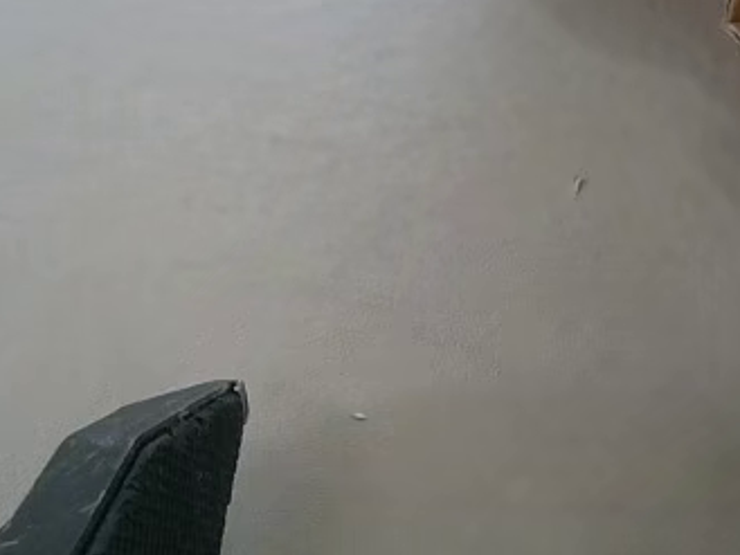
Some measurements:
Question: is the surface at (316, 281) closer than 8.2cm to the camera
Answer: no

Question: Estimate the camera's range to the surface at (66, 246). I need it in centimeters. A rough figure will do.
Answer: Roughly 13cm from the viewpoint.

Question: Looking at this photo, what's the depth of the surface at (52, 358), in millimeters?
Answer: 117mm.

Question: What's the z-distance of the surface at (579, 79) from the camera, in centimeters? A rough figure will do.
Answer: The surface at (579, 79) sits about 14cm away.

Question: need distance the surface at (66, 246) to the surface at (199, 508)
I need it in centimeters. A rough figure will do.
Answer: Approximately 6cm.

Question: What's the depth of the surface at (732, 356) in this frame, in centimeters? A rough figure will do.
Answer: 10cm or so.

